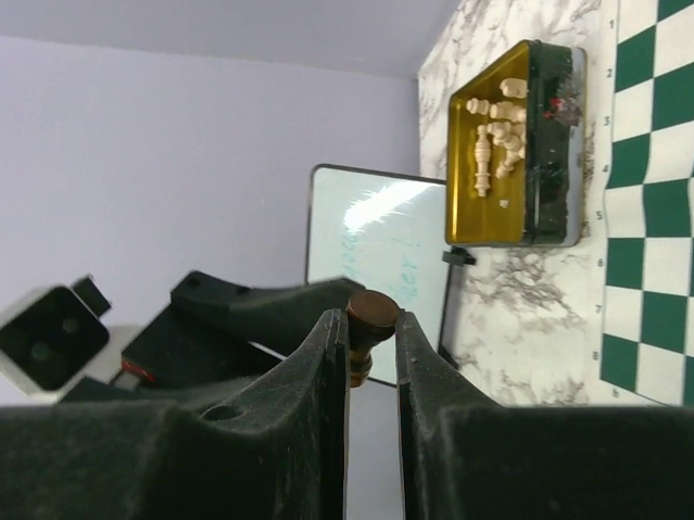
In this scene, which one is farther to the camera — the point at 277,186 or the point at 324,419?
the point at 277,186

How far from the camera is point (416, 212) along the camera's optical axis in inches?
23.47

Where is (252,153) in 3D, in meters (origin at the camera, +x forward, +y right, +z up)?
(0.794, -0.153, 0.175)

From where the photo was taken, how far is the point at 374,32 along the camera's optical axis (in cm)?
72.7

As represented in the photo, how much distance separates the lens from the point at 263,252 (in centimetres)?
77.7

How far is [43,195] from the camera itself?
2.410ft

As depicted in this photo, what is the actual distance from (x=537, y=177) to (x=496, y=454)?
0.377 metres

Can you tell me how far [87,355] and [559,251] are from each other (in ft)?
1.191

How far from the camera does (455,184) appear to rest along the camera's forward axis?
1.746 ft

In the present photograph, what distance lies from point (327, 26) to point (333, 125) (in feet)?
0.529

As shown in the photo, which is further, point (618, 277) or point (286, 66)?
point (286, 66)

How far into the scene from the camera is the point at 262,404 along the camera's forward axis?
0.078 meters

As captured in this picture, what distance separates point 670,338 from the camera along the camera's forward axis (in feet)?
0.943

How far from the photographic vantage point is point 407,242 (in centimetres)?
61.0

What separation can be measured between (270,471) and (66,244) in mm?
792

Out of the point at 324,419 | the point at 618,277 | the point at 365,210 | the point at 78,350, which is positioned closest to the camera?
the point at 324,419

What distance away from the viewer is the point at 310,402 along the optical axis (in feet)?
0.261

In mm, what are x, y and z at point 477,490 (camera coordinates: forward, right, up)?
(30, 8, -15)

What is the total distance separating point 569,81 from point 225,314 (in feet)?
1.070

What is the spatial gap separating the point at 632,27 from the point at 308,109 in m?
0.571

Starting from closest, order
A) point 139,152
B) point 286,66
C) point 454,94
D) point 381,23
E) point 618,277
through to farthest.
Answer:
point 618,277 → point 454,94 → point 381,23 → point 139,152 → point 286,66

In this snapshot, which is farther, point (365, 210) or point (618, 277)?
point (365, 210)

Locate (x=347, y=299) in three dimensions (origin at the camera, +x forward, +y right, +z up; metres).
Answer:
(0.210, 0.000, -0.017)
